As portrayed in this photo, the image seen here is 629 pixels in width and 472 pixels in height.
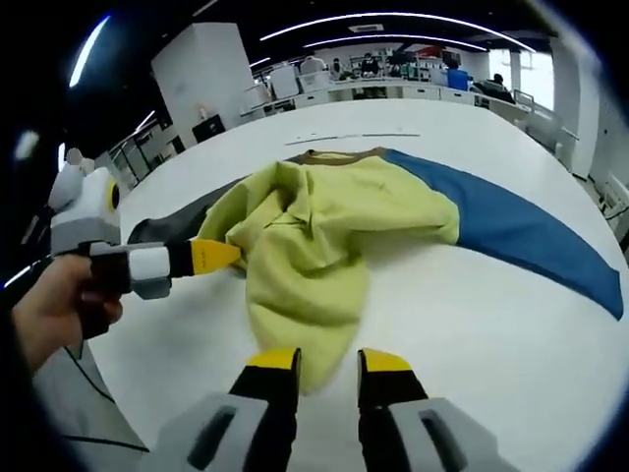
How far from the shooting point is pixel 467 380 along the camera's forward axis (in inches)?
3.46

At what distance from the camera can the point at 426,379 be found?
98 mm

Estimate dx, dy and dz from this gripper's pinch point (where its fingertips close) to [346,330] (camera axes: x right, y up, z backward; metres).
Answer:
(0.003, 0.004, -0.002)

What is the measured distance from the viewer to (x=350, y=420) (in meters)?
0.091

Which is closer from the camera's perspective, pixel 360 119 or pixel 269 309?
pixel 269 309

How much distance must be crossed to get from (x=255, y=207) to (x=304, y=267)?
7.2 centimetres

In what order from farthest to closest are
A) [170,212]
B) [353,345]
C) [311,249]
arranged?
1. [170,212]
2. [311,249]
3. [353,345]

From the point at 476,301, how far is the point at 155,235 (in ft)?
1.500

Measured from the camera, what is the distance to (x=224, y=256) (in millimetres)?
150

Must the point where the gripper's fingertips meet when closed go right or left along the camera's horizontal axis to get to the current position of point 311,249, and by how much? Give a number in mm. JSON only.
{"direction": "left", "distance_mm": 21}

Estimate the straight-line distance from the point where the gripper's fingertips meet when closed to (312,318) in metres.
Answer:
0.024

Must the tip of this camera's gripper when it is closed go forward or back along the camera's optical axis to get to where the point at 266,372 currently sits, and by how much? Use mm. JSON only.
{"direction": "back", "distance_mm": 47}

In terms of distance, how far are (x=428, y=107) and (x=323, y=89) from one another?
1.671 metres

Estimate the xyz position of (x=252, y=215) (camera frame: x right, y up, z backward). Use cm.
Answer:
(-5.9, 3.0, -16.0)

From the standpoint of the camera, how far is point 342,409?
0.097 metres

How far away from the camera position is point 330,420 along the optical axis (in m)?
0.093

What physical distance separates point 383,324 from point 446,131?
1.522ft

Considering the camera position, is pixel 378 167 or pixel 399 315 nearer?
pixel 399 315

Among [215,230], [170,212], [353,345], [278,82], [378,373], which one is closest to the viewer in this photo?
[378,373]

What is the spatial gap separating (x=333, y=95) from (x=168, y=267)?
246.0 cm

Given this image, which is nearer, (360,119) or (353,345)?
(353,345)

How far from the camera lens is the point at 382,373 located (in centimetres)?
8.0

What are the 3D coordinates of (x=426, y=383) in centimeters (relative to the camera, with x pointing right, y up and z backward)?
(6.1, -7.8, -9.6)

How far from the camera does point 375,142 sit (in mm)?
343

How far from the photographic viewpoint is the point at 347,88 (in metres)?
1.706

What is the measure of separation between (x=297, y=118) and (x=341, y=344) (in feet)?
2.583

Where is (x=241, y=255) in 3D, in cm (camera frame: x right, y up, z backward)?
(-7.3, -0.2, -17.3)
